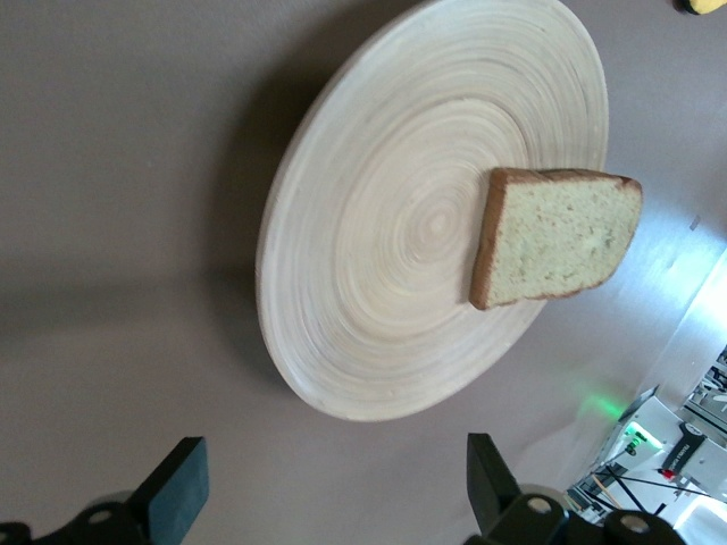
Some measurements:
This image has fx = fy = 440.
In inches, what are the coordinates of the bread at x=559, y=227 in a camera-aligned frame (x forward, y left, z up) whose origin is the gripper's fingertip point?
[7.3, -6.4, 4.0]
